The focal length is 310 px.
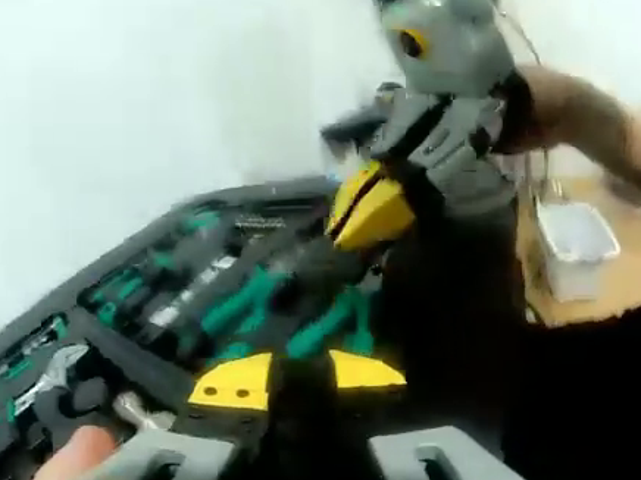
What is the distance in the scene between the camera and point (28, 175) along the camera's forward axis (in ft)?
1.295

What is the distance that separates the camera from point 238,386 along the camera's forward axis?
8.3 cm

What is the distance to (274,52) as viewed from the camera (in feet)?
3.271

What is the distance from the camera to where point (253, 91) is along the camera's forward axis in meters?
0.930

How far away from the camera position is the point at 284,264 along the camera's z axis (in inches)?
10.22

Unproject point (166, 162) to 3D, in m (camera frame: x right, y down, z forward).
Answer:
(-0.382, -0.191, 0.692)

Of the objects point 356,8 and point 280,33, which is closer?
point 280,33

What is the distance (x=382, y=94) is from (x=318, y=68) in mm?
483

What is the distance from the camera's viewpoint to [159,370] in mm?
163

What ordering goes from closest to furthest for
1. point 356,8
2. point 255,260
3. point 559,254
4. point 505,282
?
point 505,282, point 255,260, point 559,254, point 356,8

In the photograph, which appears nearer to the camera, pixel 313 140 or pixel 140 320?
pixel 140 320

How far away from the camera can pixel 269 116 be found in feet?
3.301

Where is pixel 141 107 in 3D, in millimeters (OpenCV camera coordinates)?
(-429, -316, 611)

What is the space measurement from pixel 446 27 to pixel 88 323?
37.1 cm

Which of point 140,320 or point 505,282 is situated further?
point 140,320

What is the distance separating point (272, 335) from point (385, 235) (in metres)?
0.092

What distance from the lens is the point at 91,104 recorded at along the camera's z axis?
19.64 inches

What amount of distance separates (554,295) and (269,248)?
135.8cm

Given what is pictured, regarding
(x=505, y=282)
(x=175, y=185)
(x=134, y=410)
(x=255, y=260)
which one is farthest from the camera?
(x=175, y=185)

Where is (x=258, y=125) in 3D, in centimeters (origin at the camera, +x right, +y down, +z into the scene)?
(-20.3, -37.8, 96.2)

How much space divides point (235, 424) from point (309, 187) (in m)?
0.417

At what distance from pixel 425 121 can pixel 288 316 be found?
159mm

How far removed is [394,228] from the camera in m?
0.178
